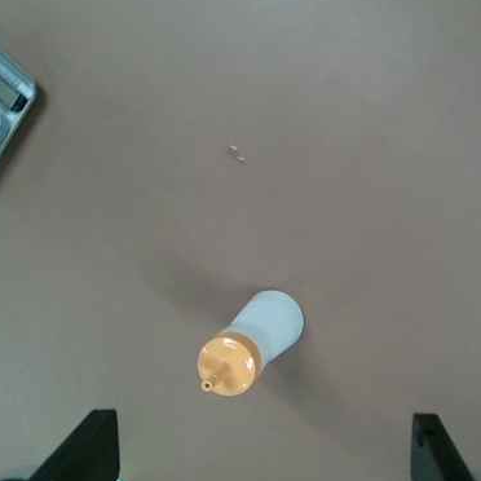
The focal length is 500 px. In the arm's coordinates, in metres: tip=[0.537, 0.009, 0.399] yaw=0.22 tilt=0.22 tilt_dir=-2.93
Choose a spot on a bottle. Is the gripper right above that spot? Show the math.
Bottle: pixel (268, 323)
Where the gripper would land: (368, 254)
Offset right in the image ≈ -0.092 m
Offset up in the image ≈ -0.058 m
Image right, in the arm's axes = (cos(yaw), sin(yaw)) = (cos(0.22), sin(0.22)) = (0.976, 0.218)
Image up, in the arm's axes = (-sin(yaw), cos(yaw)) = (-0.218, 0.976)
Move = offset right · image right + offset up · image up = -0.092 · (0.976, 0.218) + (-0.058) · (-0.218, 0.976) = (-0.077, -0.077) m
Goal = tip + move = (0.537, 0.009) + (-0.077, -0.077) = (0.460, -0.068) m
Length of the move = √((-0.077)² + (-0.077)²) = 0.109 m
Lined up (within 0.02 m)? 0.109 ≥ 0.02, so no
